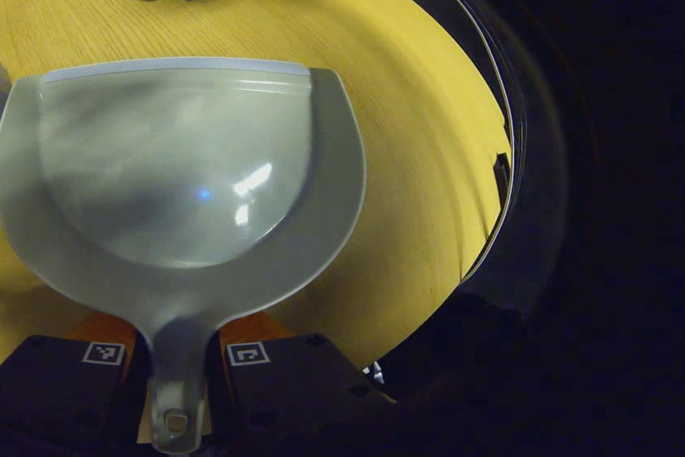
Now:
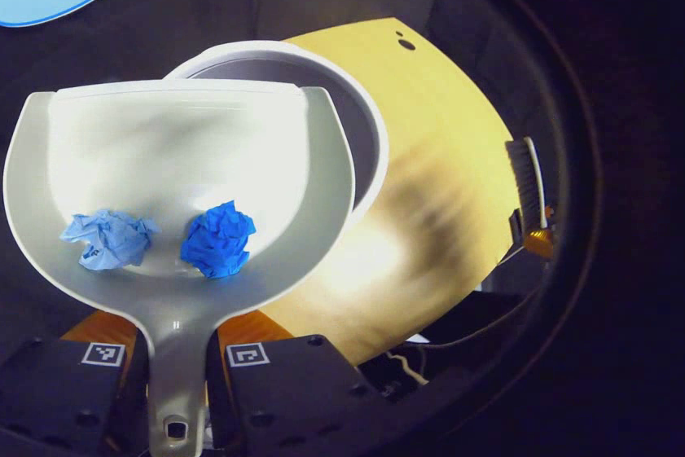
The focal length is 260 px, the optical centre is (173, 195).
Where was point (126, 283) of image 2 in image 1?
moved
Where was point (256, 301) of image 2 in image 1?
on the gripper
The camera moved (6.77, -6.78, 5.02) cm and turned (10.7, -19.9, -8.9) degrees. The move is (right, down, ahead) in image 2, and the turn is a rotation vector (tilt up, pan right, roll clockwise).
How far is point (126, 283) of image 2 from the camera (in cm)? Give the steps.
In image 1: it moved, so can't triangulate
Depth by eye ≈ 12.6 cm
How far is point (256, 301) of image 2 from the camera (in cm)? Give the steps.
In image 1: it moves with the camera, so can't triangulate
Depth by eye ≈ 10.4 cm
